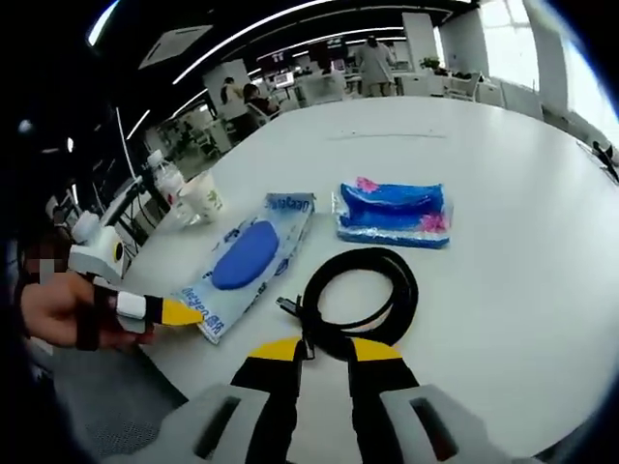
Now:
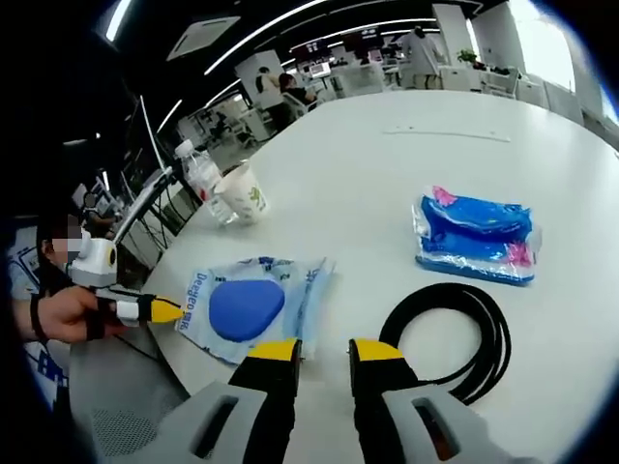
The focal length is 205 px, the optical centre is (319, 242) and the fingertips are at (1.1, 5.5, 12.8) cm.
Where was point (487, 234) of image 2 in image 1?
[400, 208]
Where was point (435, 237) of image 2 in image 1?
[354, 215]
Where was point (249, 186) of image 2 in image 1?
[208, 189]
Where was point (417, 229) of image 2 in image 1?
[336, 210]
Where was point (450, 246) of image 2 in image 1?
[366, 221]
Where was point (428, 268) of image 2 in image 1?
[347, 240]
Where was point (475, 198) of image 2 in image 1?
[398, 184]
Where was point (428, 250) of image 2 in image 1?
[346, 226]
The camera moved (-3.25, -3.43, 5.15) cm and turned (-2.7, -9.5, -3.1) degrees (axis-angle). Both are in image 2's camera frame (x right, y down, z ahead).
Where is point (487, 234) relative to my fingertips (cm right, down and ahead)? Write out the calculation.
Match in image 1: (400, 208)
Lens distortion: too large to triangulate
Depth ≈ 14.8 cm
Right of the camera ≈ 16.2 cm
Down from the camera ≈ -0.8 cm
From the fingertips = (right, down, depth) - fingertips = (16.2, -0.8, 14.8) - (1.1, 5.5, 12.8) = (15.1, -6.3, 2.0) cm
Between the fingers? no
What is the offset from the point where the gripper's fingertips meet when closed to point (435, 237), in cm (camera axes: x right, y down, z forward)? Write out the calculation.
Match in image 1: (354, 215)
Lens distortion: too large to triangulate
Depth ≈ 17.6 cm
Right of the camera ≈ 11.2 cm
Down from the camera ≈ -0.5 cm
From the fingertips = (right, down, depth) - fingertips = (11.2, -0.5, 17.6) - (1.1, 5.5, 12.8) = (10.1, -6.0, 4.8) cm
Between the fingers? no
